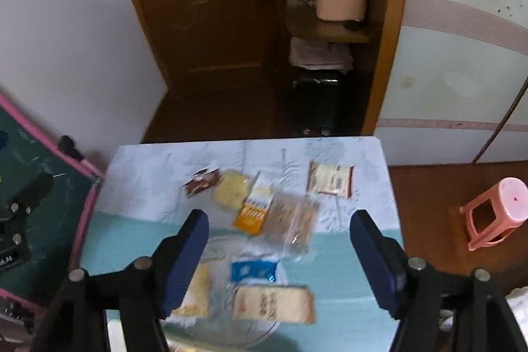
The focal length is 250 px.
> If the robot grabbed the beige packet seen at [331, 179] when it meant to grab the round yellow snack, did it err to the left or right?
Right
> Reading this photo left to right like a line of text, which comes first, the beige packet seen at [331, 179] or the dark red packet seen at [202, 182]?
The dark red packet
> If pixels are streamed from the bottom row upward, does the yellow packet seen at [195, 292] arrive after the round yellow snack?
No
